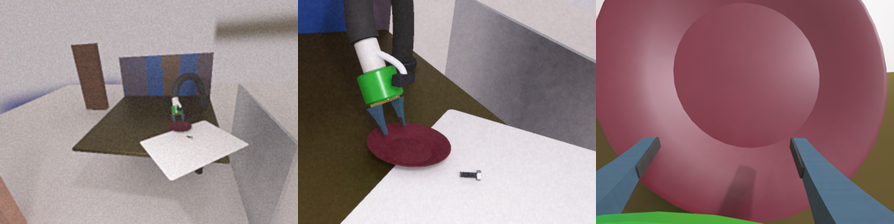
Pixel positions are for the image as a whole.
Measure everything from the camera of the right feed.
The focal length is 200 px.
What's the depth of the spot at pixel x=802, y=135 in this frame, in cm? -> Approx. 13.2 cm.
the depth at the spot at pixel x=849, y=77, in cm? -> Approx. 13.6 cm.
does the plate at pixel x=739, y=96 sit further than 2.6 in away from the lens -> Yes.
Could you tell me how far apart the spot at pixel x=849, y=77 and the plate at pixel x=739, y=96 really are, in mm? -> Approx. 77 mm.
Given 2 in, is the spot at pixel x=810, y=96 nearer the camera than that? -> No.
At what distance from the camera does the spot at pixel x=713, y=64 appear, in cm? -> Approx. 13.0 cm.
